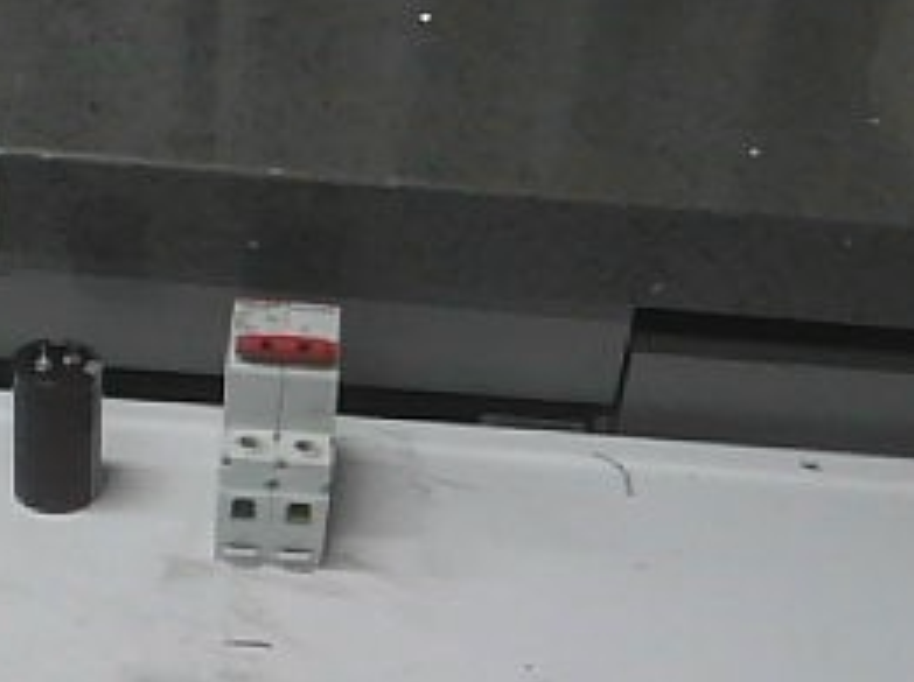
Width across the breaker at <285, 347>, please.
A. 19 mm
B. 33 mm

B

